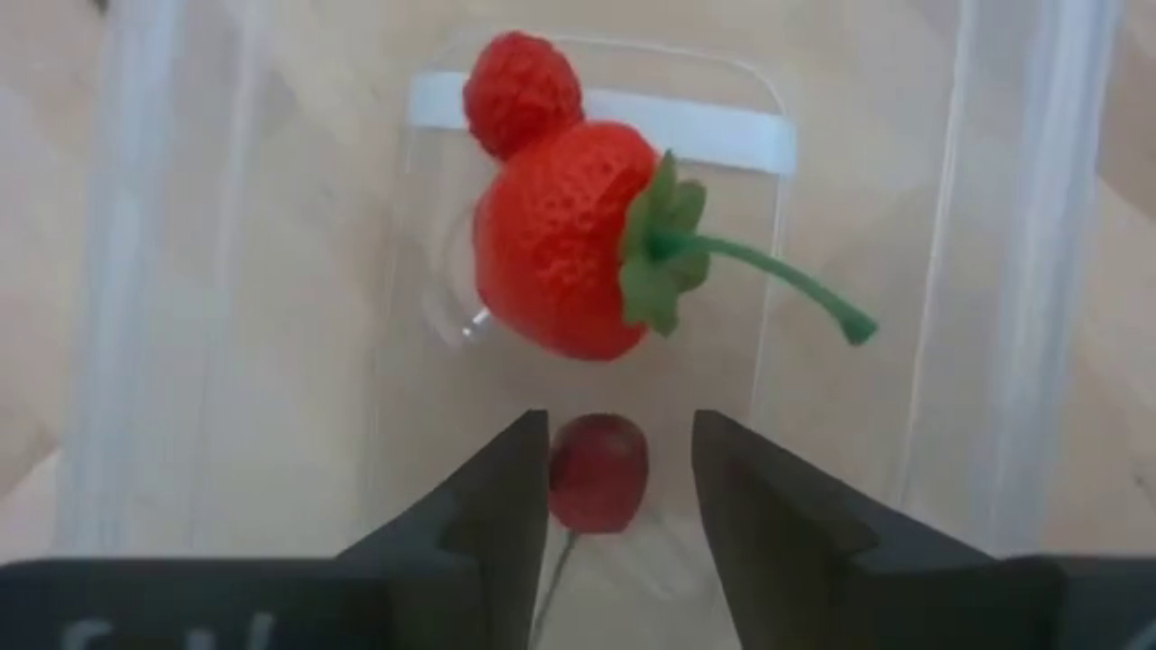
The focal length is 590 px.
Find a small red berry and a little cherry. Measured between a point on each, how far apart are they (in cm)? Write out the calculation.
Small red berry: at (524, 91), depth ≈ 10.4 cm
Little cherry: at (598, 473), depth ≈ 11.6 cm
Difference across the image ≈ 7.2 cm
Depth difference = 11.6 - 10.4 = 1.2 cm
Straight-line distance = sqrt(difference across the image^2 + depth difference^2) = sqrt(7.2^2 + 1.2^2) = 7.3 cm
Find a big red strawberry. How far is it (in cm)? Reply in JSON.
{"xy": [578, 237], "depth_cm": 9.3}
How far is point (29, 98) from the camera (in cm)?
13.6
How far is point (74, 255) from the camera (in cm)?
13.7
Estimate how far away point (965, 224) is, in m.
0.126
